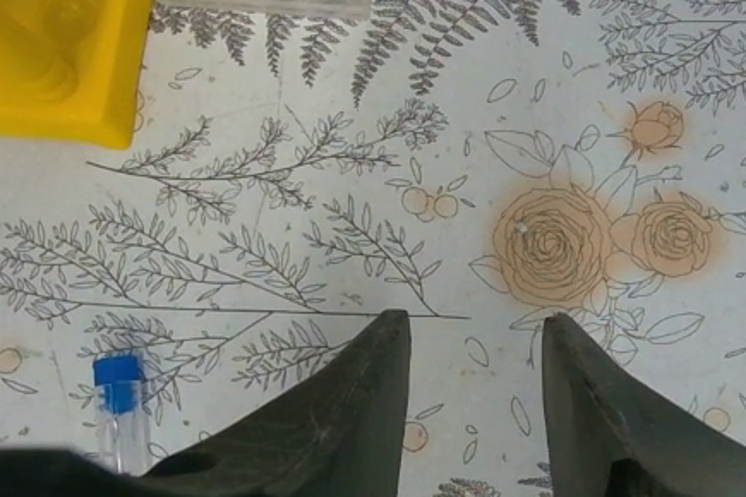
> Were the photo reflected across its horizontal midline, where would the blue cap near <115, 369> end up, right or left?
Left
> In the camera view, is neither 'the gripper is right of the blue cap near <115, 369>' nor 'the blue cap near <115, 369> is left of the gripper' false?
Yes
